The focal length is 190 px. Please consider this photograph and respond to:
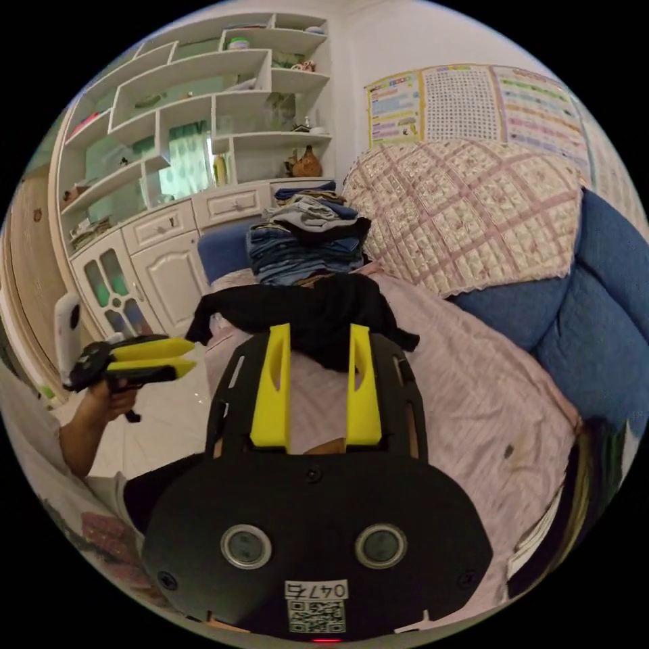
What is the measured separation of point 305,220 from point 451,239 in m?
0.583

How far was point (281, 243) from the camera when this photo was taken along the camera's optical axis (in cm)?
75.9

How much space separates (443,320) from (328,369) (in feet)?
1.456

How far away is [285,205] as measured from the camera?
0.774 meters

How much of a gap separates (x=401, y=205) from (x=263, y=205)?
1.069 m

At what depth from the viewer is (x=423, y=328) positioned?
0.593 meters

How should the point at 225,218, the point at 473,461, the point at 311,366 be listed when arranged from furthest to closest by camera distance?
the point at 225,218
the point at 311,366
the point at 473,461

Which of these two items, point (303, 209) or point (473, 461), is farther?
point (303, 209)

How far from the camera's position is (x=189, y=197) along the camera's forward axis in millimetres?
961

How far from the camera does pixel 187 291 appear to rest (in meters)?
1.396

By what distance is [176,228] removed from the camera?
3.449 ft

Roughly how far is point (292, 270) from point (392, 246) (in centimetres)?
47.4

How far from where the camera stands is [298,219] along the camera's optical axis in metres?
0.708

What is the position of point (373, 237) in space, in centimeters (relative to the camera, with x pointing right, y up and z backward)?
(23.2, 46.8, -86.1)

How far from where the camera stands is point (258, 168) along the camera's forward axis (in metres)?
1.577

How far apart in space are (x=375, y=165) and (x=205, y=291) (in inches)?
63.72

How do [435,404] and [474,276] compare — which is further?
[474,276]

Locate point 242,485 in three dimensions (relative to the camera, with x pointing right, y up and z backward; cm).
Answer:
(-2.5, -4.4, -4.1)

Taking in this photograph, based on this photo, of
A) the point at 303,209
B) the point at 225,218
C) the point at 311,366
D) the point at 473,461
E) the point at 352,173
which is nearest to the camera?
the point at 473,461

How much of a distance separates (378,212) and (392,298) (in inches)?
18.65

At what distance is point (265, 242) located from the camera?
752 mm

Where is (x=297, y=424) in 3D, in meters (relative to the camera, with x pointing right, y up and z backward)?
(-0.066, -0.206, -0.388)
